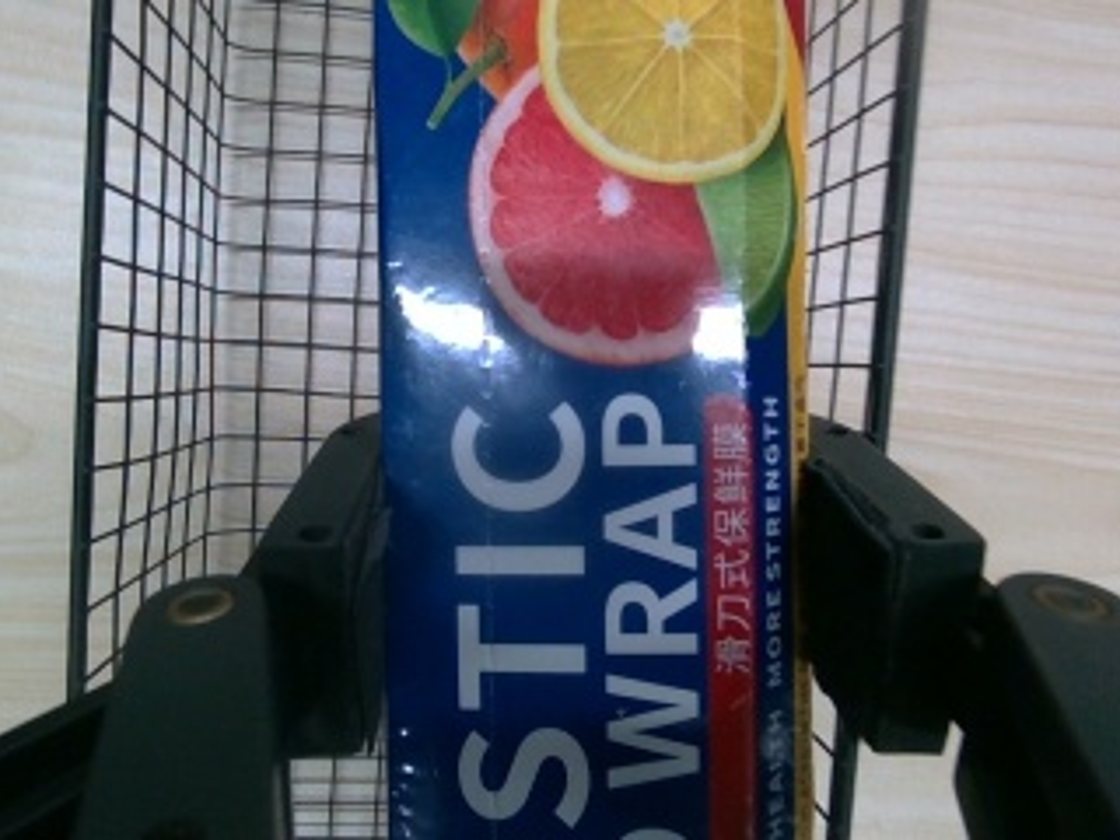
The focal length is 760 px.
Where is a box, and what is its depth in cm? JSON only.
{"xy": [589, 120], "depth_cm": 8.2}
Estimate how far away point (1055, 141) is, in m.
0.228
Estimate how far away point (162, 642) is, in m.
0.062
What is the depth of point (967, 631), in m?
0.070
